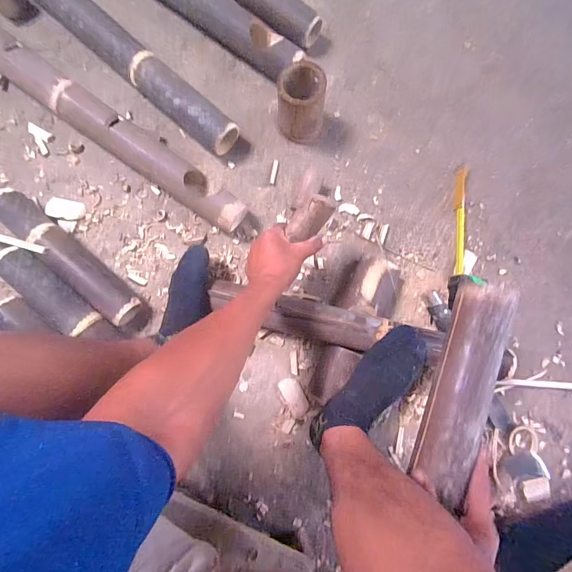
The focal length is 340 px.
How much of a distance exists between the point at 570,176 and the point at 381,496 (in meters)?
0.81

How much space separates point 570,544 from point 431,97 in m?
0.86

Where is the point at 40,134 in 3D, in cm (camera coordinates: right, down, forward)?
(-47.0, -29.2, 64.6)

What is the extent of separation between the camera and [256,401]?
2.009ft

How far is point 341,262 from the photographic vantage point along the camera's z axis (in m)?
0.66

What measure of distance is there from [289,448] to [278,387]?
107 millimetres

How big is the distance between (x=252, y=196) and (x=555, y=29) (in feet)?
2.69

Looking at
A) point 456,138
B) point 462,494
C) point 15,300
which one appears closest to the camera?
point 462,494

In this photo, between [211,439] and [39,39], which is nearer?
[211,439]

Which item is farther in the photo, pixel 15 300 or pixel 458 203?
pixel 458 203

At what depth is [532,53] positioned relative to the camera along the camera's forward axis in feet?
2.53

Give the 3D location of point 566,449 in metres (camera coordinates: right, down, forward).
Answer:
(0.539, 0.313, 0.647)

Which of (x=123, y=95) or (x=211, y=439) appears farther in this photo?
(x=123, y=95)

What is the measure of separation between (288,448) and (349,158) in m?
0.57

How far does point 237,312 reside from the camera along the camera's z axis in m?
0.38

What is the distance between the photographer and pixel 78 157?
2.120 feet

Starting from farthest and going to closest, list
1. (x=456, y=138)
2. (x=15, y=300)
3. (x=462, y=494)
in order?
(x=456, y=138) → (x=15, y=300) → (x=462, y=494)

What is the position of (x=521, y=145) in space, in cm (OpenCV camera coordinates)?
(51.1, -30.5, 73.0)

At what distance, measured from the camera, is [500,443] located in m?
0.63

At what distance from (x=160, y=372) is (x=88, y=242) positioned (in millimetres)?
452

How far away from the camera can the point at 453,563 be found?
8.68 inches

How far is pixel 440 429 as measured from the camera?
1.376 feet

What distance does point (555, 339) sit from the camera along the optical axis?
681 mm
